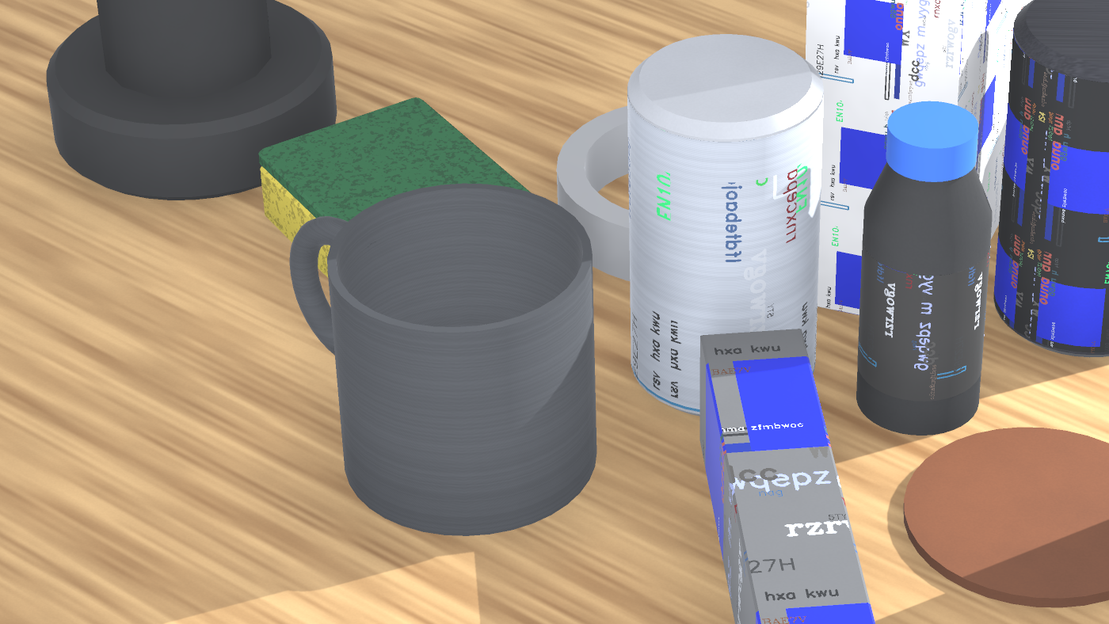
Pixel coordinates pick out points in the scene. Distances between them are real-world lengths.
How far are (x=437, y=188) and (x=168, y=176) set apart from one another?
0.592 ft

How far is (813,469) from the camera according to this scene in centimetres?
93.2

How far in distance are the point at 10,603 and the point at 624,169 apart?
32.5 centimetres

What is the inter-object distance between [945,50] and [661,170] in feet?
0.360

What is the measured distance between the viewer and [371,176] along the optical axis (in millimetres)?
1109

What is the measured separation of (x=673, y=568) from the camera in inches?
38.03

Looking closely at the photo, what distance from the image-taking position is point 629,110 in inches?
38.79

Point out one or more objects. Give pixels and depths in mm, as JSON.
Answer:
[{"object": "mug", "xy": [465, 390], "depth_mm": 947}]

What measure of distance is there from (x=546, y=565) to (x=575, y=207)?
184mm

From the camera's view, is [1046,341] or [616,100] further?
[616,100]

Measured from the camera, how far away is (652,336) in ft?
3.351

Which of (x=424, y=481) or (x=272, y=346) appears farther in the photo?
(x=272, y=346)

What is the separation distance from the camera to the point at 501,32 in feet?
4.125

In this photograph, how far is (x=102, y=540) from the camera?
38.80 inches

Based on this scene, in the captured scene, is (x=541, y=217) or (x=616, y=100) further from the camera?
(x=616, y=100)

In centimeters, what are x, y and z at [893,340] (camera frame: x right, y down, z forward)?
(11.6, 1.0, 100.1)

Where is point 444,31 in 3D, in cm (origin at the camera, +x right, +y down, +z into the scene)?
(-4.7, -12.1, 126.0)

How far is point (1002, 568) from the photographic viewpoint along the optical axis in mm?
955
